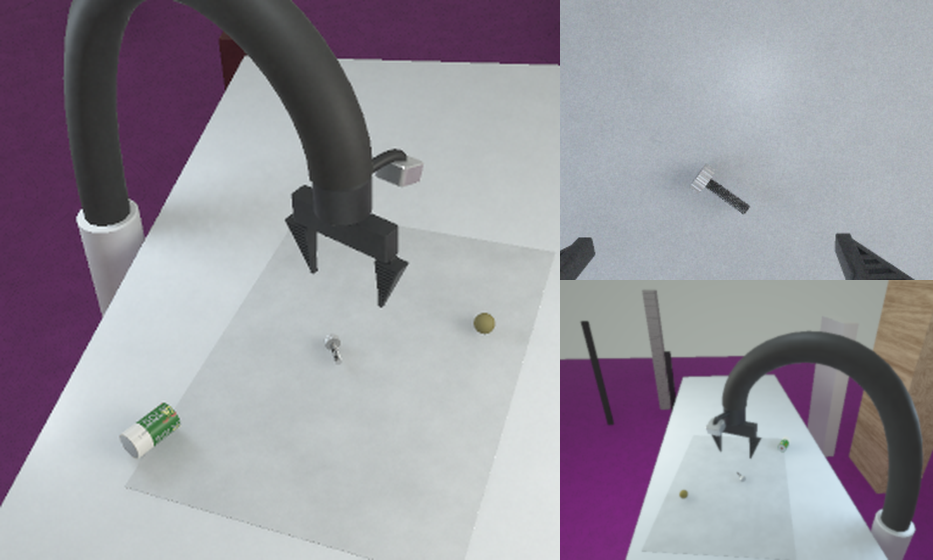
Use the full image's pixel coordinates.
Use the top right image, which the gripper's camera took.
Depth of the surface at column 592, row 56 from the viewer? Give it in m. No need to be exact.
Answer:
The camera is 0.22 m from the surface at column 592, row 56.
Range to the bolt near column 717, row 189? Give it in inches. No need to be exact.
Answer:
Somewhere near 9 in.
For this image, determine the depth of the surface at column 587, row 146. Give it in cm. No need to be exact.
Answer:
Approximately 23 cm.
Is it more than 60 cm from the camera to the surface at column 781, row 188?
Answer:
no
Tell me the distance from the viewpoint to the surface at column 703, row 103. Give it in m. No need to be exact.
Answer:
It's about 0.22 m away.
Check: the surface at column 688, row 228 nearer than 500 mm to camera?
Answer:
yes
